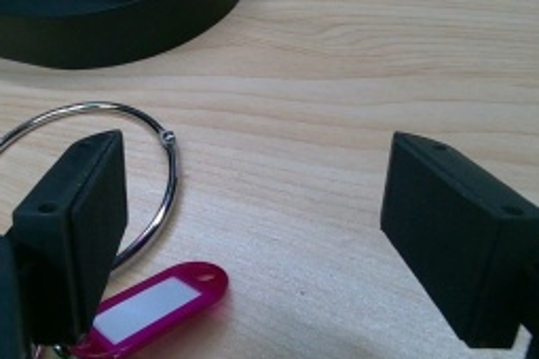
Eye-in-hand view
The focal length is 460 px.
Q: how big is the pink tag lengthwise
No need to be exact.
A: 5 cm.
Q: What distance separates the pink tag from the camera? No need to be exact.
A: 12 cm.
